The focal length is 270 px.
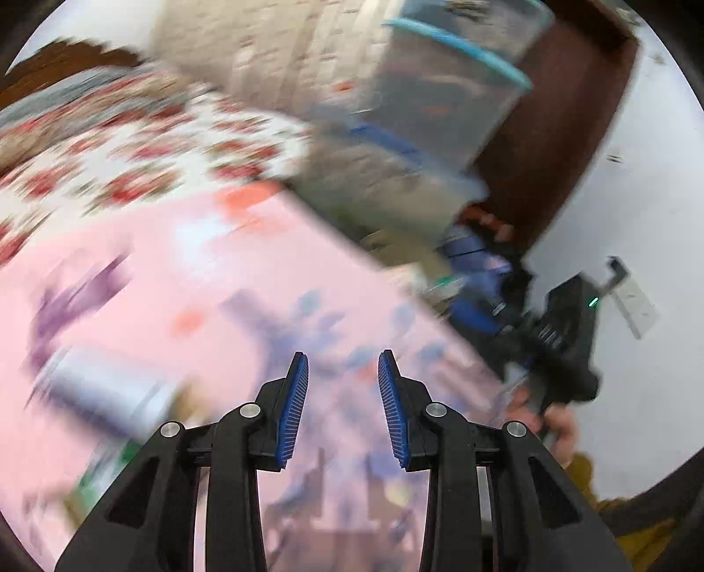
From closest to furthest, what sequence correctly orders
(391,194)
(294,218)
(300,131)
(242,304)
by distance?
(242,304) < (294,218) < (391,194) < (300,131)

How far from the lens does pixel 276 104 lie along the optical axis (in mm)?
1142

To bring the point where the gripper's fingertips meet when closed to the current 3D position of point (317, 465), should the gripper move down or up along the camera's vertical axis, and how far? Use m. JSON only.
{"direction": "down", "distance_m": 0.109}

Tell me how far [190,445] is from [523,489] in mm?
92

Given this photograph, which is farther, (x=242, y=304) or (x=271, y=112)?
(x=271, y=112)

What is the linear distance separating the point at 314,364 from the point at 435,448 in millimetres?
214

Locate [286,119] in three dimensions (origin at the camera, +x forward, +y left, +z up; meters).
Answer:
(1.127, 0.293, 0.879)

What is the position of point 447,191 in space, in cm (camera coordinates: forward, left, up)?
(52.1, -22.0, 22.3)

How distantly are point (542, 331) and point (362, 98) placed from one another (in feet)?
1.918

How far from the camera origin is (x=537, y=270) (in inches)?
39.70

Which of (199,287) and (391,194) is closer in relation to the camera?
(199,287)

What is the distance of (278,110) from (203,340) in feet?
4.589

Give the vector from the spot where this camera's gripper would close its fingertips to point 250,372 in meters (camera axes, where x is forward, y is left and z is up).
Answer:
(0.104, 0.088, -0.038)

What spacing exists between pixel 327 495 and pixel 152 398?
168mm

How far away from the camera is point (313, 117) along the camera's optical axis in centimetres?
53.9

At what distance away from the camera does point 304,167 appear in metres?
0.631

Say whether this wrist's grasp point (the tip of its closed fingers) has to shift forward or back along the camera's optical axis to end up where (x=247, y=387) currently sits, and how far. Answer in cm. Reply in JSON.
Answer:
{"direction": "forward", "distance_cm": 9.1}

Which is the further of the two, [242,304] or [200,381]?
[242,304]

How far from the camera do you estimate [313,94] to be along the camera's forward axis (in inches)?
41.43

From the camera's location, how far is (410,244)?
58.1cm

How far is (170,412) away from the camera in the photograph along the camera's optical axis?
175 millimetres

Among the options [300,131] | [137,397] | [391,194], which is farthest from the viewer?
[300,131]

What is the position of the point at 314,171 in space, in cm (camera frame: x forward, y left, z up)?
(62.4, 7.6, 30.9)

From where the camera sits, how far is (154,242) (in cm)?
29.8

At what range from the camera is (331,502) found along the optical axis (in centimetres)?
17.3

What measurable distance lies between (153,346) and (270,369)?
120 millimetres

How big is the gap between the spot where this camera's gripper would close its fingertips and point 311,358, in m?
0.147
